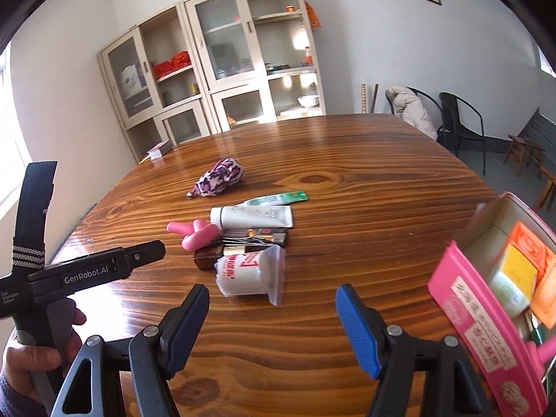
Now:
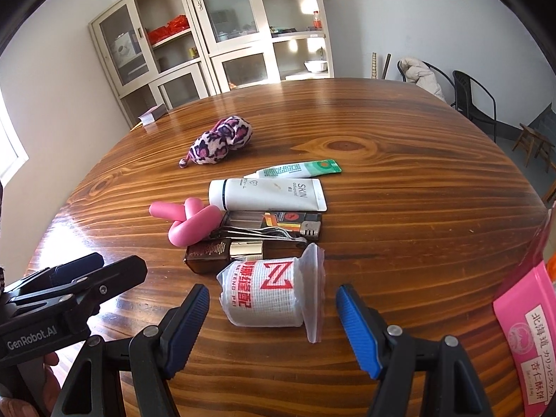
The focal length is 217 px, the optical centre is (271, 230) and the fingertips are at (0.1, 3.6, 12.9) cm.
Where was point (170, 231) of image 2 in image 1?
[183, 240]
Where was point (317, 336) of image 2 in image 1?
[277, 302]
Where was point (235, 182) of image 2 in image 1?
[229, 209]
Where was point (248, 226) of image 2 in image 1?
[236, 237]
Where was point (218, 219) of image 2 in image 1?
[217, 232]
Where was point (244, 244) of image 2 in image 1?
[233, 248]
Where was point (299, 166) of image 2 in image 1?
[276, 196]
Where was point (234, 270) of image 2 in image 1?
[225, 258]
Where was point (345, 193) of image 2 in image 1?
[308, 214]
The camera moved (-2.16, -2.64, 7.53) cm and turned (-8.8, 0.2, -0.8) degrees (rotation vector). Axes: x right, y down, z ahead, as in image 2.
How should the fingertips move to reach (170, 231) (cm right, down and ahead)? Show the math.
Same point in image 1: (183, 240)
Lens distortion: small
With the camera's turn undone = (183, 240) rotated by (8.8, -0.2, 0.8) degrees = (182, 205)
Parallax in y = 205 - 231 = -26 px
Pixels from centre = 205 - 230 = -25 px
Depth = (focal length * move down - pixels from centre * move ahead) / parallax = (217 * (-2.64) - (-25) * 7.53) / (-26) = (-572.88 - (-188.25)) / (-26) = -384.63 / (-26) = 14.8 cm
Right of the camera ~ -7.4 cm
Down from the camera ~ 0.1 cm
Offset = (right, down, depth) - fingertips = (-7.4, 0.1, 14.8) - (0.1, 3.6, 12.9) = (-7.5, -3.5, 1.9) cm
Is that point where the fingertips would close? no
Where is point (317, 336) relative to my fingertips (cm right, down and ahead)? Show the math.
Same point in image 1: (277, 302)
Lens distortion: too large to triangulate
Estimated depth ~ 11.0 cm
Right of the camera ~ 2.6 cm
Down from the camera ~ 6.0 cm
Offset = (right, down, depth) - fingertips = (2.6, 6.0, 11.0) - (0.1, 3.6, 12.9) = (2.5, 2.4, -1.9) cm
Is that point where the fingertips would close? maybe
